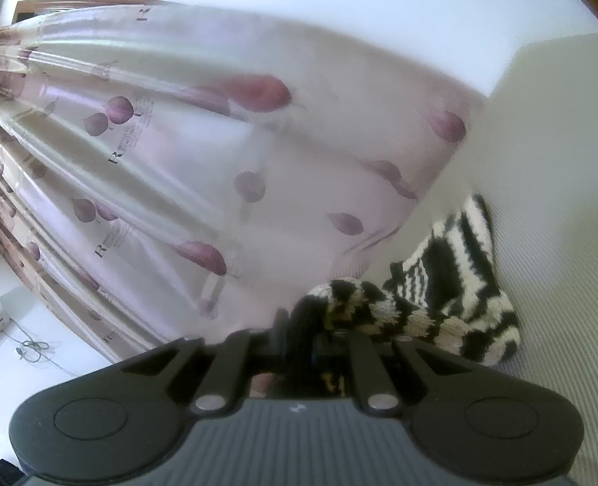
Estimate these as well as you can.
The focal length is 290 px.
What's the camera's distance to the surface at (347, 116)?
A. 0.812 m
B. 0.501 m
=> B
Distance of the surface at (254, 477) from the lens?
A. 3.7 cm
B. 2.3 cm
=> A
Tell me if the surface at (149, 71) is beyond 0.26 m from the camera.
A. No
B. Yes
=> B
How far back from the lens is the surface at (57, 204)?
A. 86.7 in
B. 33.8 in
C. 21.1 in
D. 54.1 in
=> B
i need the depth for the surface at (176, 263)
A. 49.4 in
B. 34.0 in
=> B
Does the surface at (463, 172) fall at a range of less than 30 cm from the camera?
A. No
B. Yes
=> A
